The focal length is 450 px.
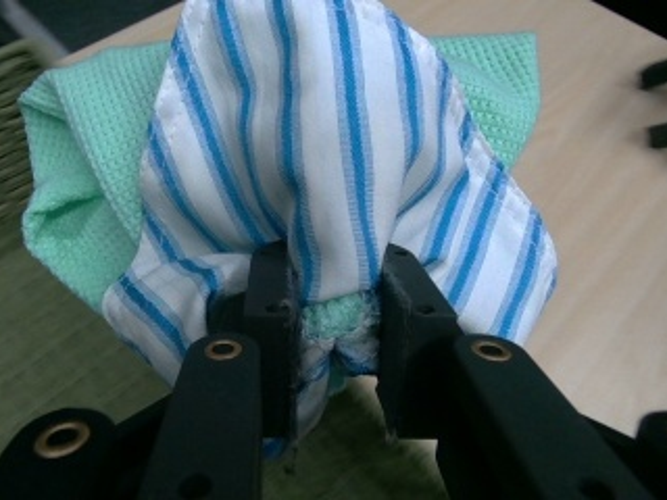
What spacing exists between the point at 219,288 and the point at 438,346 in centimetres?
4.7

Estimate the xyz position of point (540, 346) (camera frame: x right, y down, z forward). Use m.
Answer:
(0.141, 0.067, 0.325)

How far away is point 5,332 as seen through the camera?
0.884 feet

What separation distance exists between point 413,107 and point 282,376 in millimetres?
58

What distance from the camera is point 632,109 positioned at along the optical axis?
46.0 cm

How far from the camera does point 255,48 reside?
0.090 meters

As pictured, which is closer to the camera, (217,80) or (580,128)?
(217,80)

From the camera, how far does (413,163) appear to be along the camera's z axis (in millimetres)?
97

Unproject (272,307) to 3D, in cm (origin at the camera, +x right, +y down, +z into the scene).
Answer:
(-1.1, 1.0, 7.8)

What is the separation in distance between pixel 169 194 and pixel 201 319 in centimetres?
3.0

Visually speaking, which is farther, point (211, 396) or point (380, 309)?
point (380, 309)

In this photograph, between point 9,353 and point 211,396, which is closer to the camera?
point 211,396

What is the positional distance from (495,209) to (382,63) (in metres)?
0.050

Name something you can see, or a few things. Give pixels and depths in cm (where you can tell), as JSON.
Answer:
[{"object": "striped cloth", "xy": [349, 146], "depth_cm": 8.6}, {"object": "green towel", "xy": [71, 157]}]

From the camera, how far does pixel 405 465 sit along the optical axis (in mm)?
270

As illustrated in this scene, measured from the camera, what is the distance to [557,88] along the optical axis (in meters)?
0.462

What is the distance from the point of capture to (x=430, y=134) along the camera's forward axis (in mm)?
96

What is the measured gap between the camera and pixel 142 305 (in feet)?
0.324
